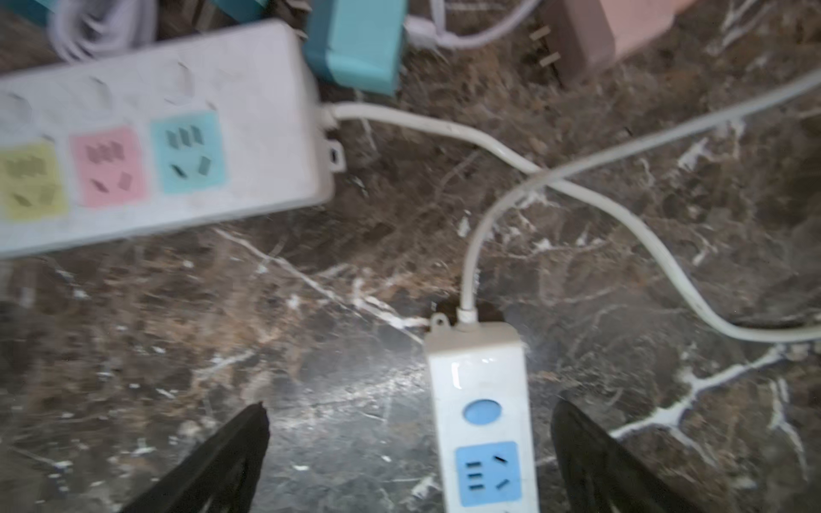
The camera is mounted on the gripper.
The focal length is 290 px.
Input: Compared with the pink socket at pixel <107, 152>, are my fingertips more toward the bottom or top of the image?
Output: bottom
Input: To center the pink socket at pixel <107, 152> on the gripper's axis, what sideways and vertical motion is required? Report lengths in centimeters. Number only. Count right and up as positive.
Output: (-15.1, +6.5)
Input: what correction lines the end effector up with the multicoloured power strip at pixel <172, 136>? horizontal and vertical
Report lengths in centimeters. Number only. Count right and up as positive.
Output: (-11.8, +7.2)
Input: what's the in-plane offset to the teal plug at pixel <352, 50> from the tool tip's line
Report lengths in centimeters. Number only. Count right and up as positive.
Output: (-2.6, +10.7)
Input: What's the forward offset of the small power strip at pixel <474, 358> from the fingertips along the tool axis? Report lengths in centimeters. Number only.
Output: 4.8
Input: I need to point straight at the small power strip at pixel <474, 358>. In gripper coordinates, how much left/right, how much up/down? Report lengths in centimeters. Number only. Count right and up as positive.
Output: (+3.5, -2.5)
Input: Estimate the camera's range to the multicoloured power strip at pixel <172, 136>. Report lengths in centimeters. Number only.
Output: 14.5
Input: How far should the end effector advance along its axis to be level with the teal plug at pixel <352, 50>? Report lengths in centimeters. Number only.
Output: 10.6
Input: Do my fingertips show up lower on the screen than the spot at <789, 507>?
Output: no
